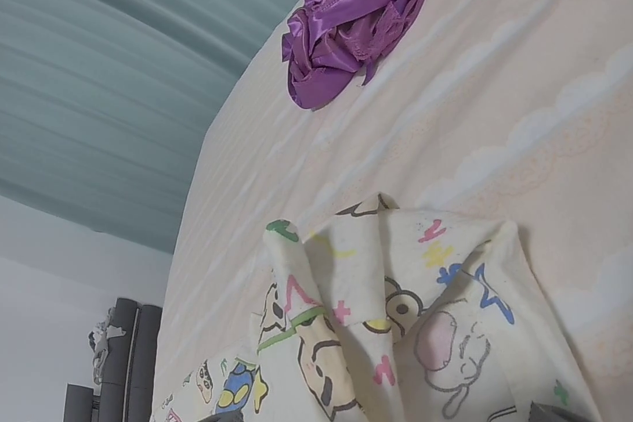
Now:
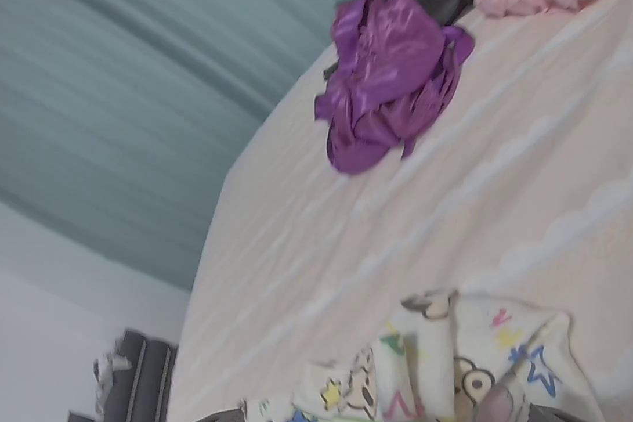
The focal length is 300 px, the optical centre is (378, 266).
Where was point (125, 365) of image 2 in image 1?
[119, 333]
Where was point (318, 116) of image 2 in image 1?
[285, 56]
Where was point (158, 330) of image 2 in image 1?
[150, 296]
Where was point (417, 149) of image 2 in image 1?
[379, 72]
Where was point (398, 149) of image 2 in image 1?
[361, 75]
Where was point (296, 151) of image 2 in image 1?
[267, 97]
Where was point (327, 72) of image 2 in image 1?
[295, 13]
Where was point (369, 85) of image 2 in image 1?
[325, 9]
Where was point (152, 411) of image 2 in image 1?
[149, 378]
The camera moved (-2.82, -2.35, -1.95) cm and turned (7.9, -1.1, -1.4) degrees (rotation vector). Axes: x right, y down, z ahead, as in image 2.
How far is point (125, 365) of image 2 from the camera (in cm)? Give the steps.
Same point in image 1: (119, 333)
Lens distortion: too large to triangulate
Estimated depth ≈ 151.4 cm
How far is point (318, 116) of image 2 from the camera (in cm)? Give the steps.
Same point in image 1: (285, 56)
Lens distortion: too large to triangulate
Estimated depth ≈ 45.4 cm
